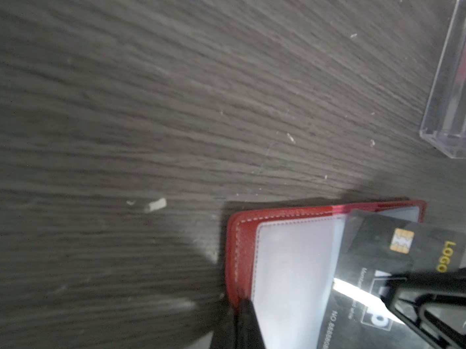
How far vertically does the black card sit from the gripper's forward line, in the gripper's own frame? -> Up by 1.4 cm.
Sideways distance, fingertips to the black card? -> Right by 8.0 cm.
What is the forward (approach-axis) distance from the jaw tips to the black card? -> Approx. 2.5 cm.
